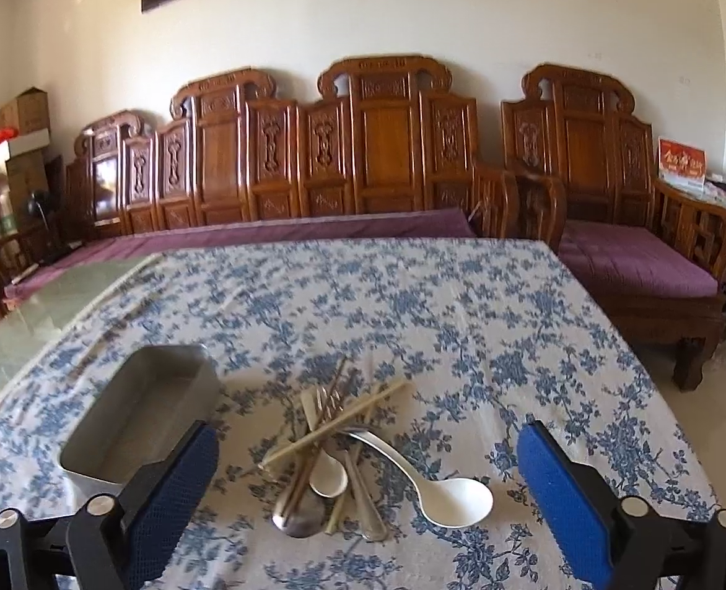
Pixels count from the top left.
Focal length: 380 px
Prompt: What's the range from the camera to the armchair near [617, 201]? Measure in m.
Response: 1.291 meters

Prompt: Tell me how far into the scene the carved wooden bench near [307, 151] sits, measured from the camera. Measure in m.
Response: 1.449 meters

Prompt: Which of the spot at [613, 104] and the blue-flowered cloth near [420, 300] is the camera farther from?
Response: The spot at [613, 104]

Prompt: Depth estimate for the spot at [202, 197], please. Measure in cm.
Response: 155.0 centimeters

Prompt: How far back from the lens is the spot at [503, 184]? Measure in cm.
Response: 87.0 centimeters

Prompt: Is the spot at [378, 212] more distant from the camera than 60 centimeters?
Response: Yes

